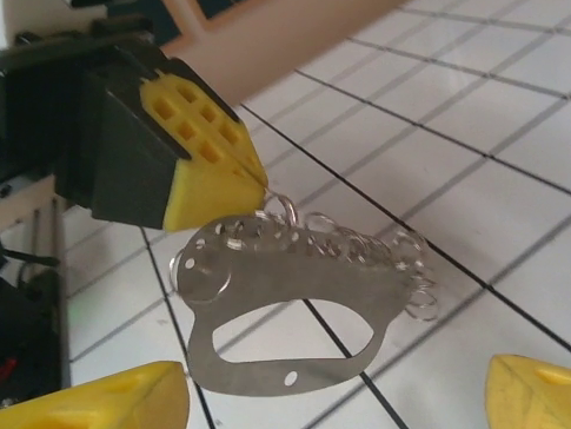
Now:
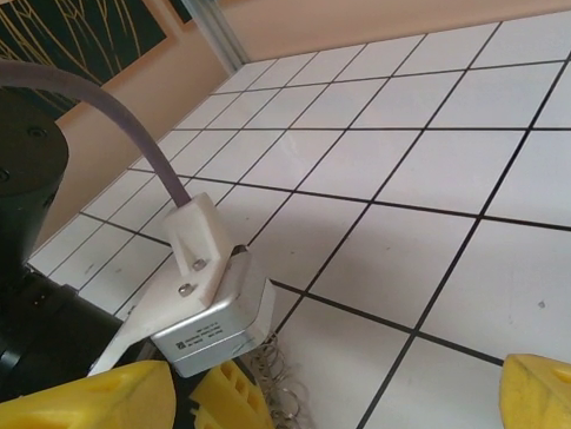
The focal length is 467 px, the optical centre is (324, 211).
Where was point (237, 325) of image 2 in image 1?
moved
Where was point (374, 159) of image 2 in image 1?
out of view
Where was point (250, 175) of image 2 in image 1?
[432, 119]
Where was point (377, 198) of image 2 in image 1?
out of view
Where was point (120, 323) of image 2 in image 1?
moved
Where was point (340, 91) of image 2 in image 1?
[564, 46]
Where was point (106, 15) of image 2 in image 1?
out of view
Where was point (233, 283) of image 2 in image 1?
moved
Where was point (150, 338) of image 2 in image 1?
moved
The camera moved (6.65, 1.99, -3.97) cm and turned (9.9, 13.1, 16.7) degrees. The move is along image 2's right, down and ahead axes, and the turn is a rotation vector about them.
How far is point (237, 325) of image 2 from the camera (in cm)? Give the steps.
Match in image 1: it moved, so can't triangulate
Estimated depth ≈ 16.8 cm
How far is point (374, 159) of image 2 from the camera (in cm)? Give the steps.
Match in image 1: out of view, so can't triangulate
Estimated depth ≈ 44.4 cm
